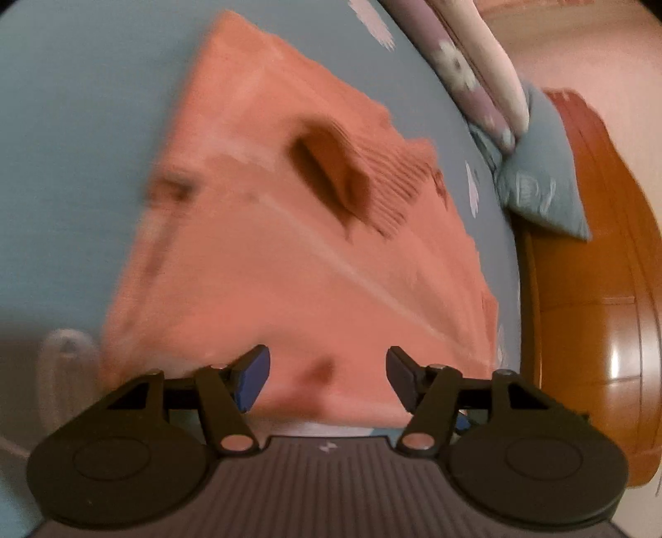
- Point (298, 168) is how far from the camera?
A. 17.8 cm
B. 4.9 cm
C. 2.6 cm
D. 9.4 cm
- A
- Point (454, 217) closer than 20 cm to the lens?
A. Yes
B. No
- B
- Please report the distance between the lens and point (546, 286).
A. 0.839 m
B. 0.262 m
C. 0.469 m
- A
